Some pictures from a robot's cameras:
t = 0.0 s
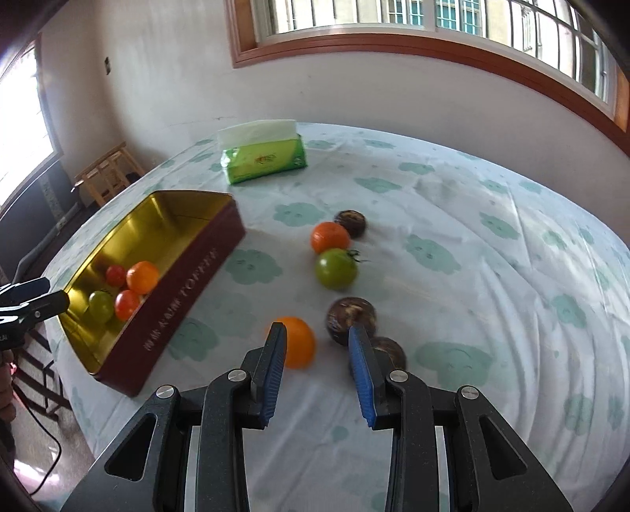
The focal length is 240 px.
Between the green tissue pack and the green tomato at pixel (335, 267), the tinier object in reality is the green tomato.
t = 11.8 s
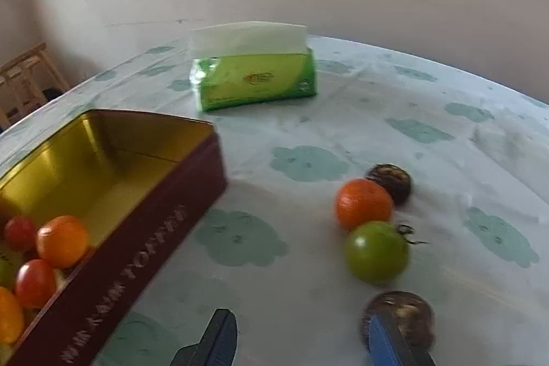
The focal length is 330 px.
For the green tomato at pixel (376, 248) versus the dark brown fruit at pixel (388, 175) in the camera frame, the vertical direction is down.
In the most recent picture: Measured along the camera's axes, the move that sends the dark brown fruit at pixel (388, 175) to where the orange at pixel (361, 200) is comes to 25 millimeters to the left, 20 millimeters down and 28 millimeters back.
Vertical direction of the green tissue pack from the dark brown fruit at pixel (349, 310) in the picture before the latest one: up
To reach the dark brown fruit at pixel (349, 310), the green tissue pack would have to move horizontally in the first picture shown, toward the right.
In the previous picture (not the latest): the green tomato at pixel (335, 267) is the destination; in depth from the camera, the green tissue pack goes closer
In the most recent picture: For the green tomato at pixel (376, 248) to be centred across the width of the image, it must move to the left.
